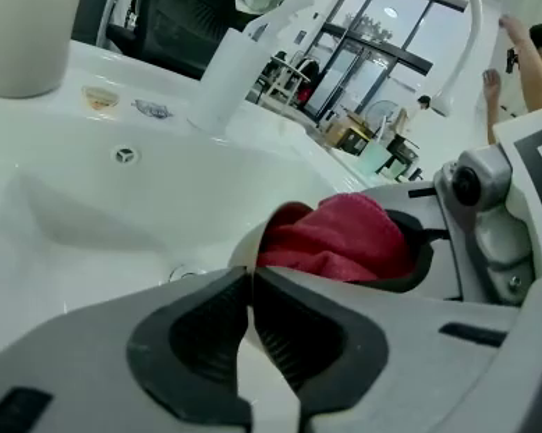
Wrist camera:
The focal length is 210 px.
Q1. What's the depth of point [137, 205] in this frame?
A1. approx. 8.3 inches

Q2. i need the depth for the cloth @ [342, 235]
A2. approx. 4.7 inches

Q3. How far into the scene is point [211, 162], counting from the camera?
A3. approx. 9.3 inches

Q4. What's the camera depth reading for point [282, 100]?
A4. approx. 129.4 inches

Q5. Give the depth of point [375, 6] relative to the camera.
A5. approx. 124.8 inches

